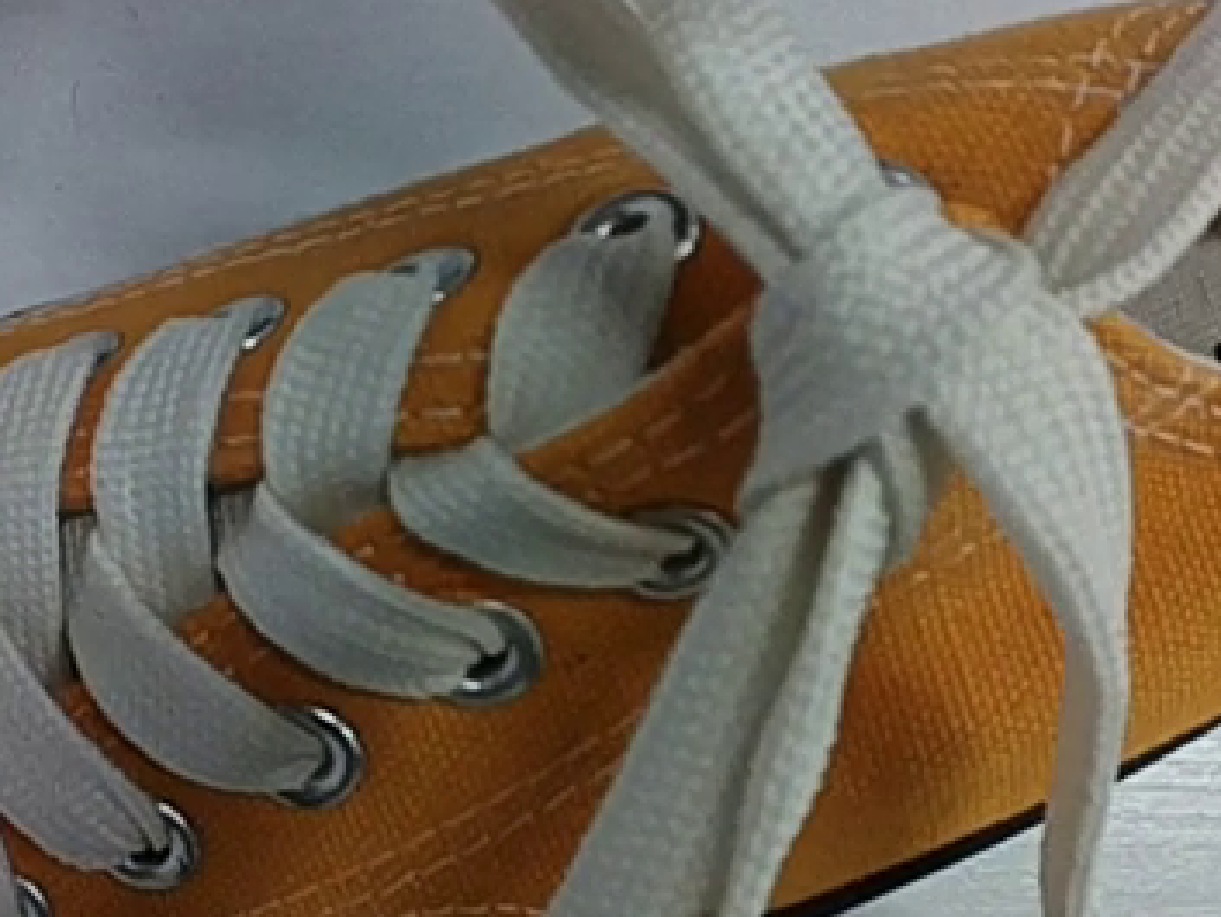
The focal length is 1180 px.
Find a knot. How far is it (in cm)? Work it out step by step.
Pixel: (887, 309)
Edge pixels: (810, 475), (943, 205)
Span in pixels = sqrt((943 - 810)^2 + (475 - 205)^2) = 301 px
Actual span ≈ 1.6 cm
Distance from the camera = focal length * actual span / span in pixels = 1180 * 1.6 / 301 = 6.3 cm
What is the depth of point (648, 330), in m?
0.07
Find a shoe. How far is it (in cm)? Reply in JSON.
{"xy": [797, 472], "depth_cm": 6.3}
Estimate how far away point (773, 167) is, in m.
0.06
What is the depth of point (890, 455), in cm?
6.1
